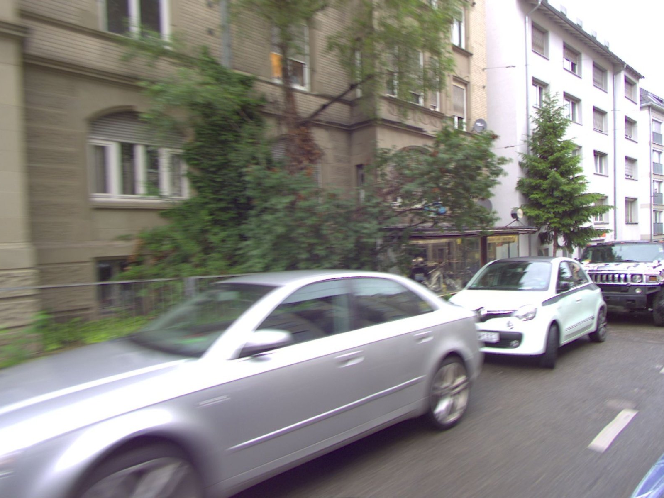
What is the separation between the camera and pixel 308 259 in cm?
819

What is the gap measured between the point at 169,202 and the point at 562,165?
18.2 m

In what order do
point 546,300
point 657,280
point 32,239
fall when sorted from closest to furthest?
point 546,300 → point 32,239 → point 657,280

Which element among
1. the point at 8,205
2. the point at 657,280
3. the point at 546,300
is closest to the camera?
the point at 546,300

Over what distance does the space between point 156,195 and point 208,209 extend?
1.15 meters

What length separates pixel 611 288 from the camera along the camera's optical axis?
30.1 ft

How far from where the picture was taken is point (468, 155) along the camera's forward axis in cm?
754

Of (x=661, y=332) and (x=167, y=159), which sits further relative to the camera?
(x=167, y=159)

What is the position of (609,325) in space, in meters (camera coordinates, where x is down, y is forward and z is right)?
(1.63, 8.79, 6.09)

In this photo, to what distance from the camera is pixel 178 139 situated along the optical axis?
797 cm

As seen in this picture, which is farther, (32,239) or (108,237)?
(108,237)

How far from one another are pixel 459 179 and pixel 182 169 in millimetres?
6361

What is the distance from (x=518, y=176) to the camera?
20.2 metres

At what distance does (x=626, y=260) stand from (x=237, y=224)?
9520 millimetres

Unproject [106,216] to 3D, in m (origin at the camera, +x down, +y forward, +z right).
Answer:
(-0.66, 8.72, -4.65)

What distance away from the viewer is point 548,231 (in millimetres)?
20981

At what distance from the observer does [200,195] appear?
9.77 m

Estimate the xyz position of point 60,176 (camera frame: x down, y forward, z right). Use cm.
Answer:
(-133, 808, -516)

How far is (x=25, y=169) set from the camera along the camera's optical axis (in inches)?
305

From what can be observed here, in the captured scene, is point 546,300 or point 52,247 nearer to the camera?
point 546,300

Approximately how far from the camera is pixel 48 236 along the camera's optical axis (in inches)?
314

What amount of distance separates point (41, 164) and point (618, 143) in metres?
33.7

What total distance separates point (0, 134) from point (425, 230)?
9.66 metres
